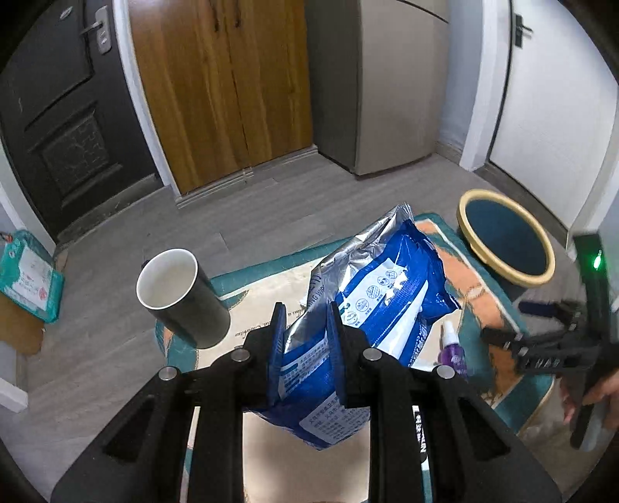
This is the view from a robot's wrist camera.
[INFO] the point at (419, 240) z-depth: 6 inches
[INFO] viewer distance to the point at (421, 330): 5 inches
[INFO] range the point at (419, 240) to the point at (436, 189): 35 inches
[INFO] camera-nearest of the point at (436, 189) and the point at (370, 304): the point at (370, 304)
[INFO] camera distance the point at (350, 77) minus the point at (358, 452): 17 inches
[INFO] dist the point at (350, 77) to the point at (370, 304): 32 inches
